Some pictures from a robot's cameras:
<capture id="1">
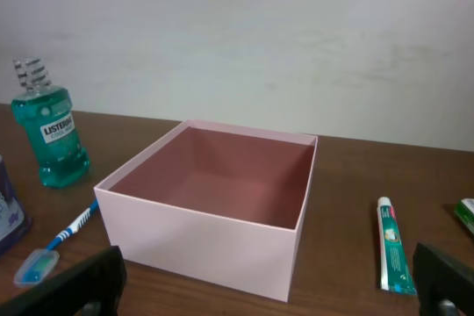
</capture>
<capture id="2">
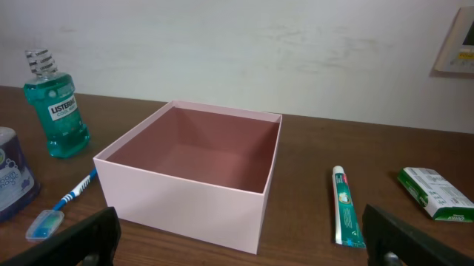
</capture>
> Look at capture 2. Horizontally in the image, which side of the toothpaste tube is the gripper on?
left
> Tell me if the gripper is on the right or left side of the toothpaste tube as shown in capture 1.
left
